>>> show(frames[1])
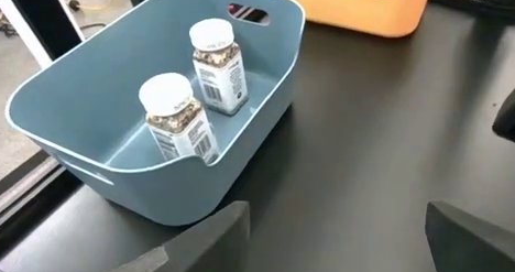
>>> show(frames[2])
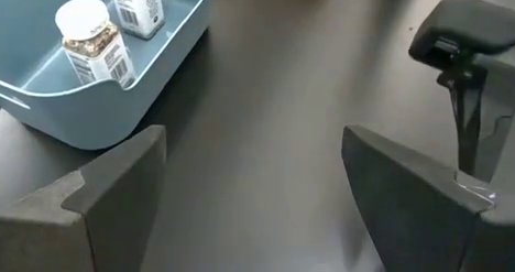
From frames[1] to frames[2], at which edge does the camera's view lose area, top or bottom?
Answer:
Top
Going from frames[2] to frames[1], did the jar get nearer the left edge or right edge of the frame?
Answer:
Right edge
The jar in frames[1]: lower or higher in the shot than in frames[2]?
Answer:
Lower
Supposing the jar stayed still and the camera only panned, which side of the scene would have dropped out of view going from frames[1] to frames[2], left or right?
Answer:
Left
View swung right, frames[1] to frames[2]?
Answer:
Yes
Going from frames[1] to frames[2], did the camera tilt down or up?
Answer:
Down
